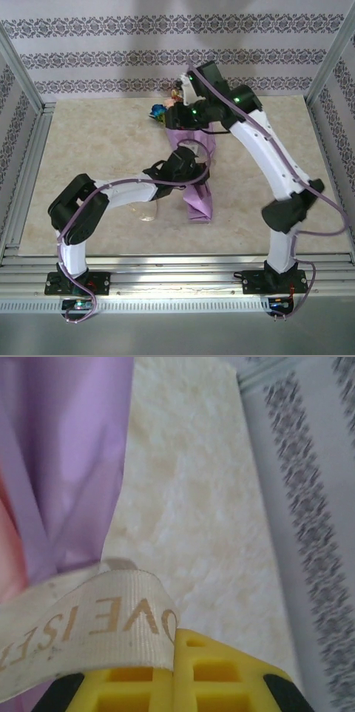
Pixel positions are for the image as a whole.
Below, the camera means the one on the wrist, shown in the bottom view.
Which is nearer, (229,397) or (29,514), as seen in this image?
(29,514)

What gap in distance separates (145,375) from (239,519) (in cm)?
26.2

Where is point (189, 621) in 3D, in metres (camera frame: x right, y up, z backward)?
(0.014, -0.102, -0.342)

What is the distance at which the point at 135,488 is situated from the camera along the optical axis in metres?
0.32

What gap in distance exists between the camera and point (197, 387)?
1.557 feet

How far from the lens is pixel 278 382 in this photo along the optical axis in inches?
24.08

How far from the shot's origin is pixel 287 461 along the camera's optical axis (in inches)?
23.77

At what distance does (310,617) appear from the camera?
1.896 ft

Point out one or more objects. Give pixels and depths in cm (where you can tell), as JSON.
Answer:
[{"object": "bench", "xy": [190, 505], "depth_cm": 39.3}, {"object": "paper", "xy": [73, 446], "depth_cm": 14.5}, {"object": "cream-beige printed ribbon", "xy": [51, 631]}]

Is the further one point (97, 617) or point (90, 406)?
point (90, 406)

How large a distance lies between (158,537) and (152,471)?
81 millimetres

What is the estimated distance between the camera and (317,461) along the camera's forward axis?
1.864ft

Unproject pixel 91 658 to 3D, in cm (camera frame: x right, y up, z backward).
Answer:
(-1.9, -2.7, -6.2)

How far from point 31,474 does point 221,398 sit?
483 millimetres

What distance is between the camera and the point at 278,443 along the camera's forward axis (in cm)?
61.4

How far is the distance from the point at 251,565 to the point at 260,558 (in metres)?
0.04

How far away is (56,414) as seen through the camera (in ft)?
0.45

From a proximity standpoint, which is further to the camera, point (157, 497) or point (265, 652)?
point (265, 652)
